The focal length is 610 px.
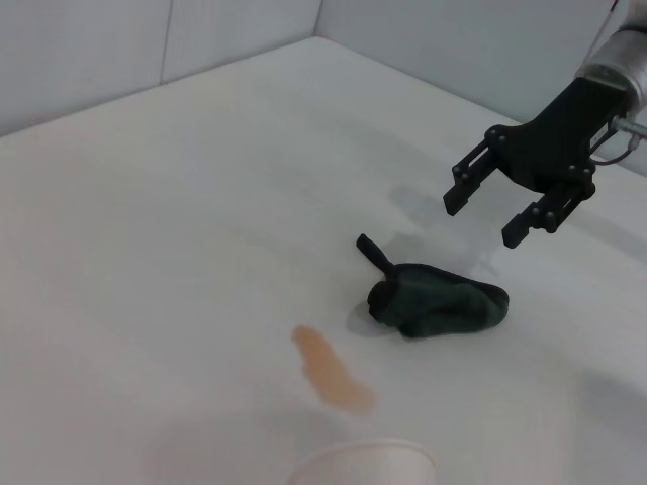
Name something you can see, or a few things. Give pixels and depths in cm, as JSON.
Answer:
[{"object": "rag", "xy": [437, 303], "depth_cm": 44.7}]

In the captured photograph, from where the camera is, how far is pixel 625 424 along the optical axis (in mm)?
448

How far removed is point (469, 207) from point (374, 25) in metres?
0.409

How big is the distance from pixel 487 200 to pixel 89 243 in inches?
16.88

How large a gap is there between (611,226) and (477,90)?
0.304 meters

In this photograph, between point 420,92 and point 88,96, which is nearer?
point 88,96

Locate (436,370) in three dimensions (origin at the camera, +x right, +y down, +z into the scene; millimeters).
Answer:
(84, 88, 436)

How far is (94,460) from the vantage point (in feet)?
1.016

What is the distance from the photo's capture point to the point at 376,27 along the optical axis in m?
0.932

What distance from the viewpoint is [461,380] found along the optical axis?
17.15 inches

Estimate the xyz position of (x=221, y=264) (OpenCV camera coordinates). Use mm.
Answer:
(-71, 14, 460)

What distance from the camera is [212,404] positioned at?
0.357 meters

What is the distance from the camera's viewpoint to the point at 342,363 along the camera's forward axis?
414 mm

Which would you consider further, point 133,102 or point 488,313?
point 133,102

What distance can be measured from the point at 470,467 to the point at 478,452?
0.015 m

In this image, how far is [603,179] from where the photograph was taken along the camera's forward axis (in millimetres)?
839

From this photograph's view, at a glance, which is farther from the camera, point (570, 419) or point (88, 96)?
point (88, 96)

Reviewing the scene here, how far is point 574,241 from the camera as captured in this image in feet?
2.169
